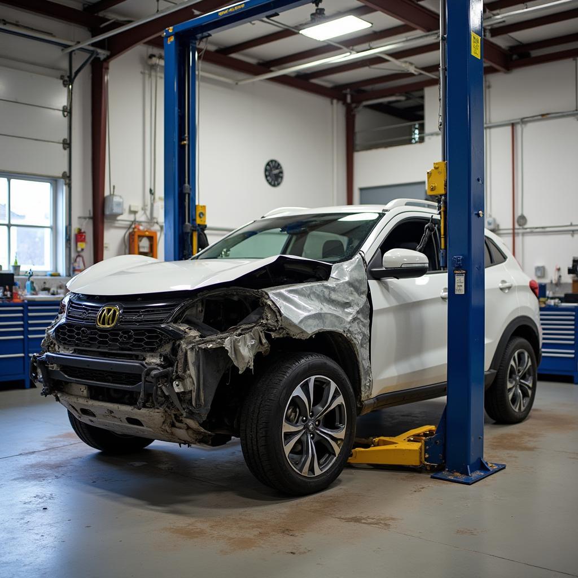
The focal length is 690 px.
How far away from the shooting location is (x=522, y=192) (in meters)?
12.5

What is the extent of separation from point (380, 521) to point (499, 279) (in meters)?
2.60

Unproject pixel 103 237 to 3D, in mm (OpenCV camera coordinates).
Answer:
(-2755, -757, 10156)

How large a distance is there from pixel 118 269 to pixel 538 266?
9.70 metres

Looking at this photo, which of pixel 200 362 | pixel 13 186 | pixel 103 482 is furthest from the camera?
pixel 13 186

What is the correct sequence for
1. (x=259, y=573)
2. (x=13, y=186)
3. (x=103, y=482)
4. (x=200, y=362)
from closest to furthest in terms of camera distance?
(x=259, y=573), (x=200, y=362), (x=103, y=482), (x=13, y=186)

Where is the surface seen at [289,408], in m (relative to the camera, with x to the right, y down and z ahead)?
(0.00, 0.61, 3.51)

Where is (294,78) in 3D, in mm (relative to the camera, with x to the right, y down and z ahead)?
(106, -4180, 13594)

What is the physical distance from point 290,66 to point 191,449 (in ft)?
31.5

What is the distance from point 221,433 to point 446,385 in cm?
153

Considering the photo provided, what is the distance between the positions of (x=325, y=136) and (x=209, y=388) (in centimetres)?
1188

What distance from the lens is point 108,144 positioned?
10.3m

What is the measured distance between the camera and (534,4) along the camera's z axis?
10203 millimetres

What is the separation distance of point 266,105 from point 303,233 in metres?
9.06

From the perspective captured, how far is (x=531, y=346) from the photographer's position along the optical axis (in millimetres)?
5641

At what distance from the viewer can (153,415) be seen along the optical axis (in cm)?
332

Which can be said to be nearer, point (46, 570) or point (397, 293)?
point (46, 570)

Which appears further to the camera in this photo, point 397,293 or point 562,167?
point 562,167

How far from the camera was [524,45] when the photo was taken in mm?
12281

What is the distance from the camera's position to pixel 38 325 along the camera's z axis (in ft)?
26.2

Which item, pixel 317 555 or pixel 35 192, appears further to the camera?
pixel 35 192

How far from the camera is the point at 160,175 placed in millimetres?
11039

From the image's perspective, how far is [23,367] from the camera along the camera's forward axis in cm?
784
